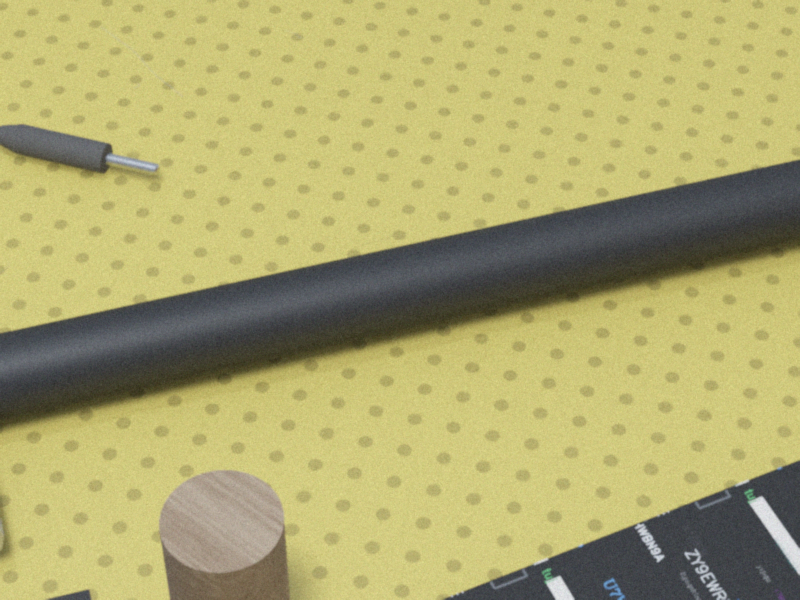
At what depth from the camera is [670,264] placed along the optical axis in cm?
61.9

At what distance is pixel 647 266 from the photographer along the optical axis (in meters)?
0.616

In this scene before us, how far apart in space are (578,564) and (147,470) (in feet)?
0.421

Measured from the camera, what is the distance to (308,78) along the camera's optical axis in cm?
69.0

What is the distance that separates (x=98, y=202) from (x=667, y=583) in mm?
229

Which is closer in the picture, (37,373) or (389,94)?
(37,373)

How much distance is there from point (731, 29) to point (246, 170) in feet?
0.586

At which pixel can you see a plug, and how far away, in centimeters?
(69, 150), 65.4 centimeters

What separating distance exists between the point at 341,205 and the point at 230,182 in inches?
1.47

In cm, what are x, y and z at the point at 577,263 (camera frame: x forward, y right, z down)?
(60.8, 5.3, -1.1)

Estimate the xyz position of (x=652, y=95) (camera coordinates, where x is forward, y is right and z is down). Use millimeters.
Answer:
(684, 85, -69)

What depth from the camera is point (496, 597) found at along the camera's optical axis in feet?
1.743

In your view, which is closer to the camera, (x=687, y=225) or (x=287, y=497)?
(x=287, y=497)

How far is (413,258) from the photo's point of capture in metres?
0.601

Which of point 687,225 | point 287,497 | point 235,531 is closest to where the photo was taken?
point 235,531

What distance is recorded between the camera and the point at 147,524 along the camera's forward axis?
569mm

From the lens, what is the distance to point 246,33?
0.705m

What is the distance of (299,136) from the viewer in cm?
67.1
